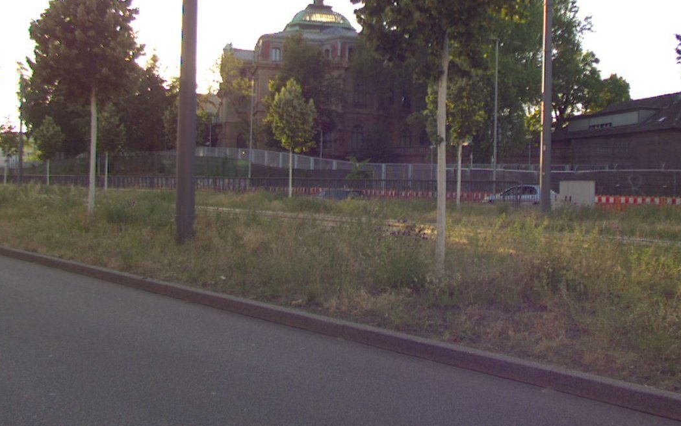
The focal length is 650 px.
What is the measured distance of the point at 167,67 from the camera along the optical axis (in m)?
75.8

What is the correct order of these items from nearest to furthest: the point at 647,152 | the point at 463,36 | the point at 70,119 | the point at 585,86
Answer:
1. the point at 463,36
2. the point at 647,152
3. the point at 585,86
4. the point at 70,119

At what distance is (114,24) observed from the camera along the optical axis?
14.3m

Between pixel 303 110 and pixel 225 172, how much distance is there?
105 feet

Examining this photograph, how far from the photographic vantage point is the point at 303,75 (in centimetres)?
6799

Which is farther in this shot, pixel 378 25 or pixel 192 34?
pixel 192 34

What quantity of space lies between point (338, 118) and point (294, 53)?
27.0 feet

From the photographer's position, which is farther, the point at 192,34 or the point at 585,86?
the point at 585,86

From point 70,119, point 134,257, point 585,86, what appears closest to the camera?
point 134,257

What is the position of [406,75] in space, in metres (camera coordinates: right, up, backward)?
(7.42, 14.84, -70.92)

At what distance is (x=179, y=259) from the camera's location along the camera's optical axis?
962 cm

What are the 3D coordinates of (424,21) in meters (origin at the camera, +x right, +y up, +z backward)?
(0.96, 2.13, -7.24)

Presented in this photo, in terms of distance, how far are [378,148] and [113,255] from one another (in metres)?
56.5

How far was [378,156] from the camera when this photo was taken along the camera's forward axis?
218 feet

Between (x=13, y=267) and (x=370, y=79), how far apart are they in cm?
6404

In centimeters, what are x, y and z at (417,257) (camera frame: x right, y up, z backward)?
(94, -52, -788)

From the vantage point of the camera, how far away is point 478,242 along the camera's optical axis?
10.6 metres

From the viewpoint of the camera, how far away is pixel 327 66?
7517cm

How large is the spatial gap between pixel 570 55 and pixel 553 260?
68.7 m

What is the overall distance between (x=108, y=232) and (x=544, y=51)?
15.2 metres

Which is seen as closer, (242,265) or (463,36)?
(463,36)

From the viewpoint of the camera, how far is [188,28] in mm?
11827

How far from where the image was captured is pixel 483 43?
7579mm
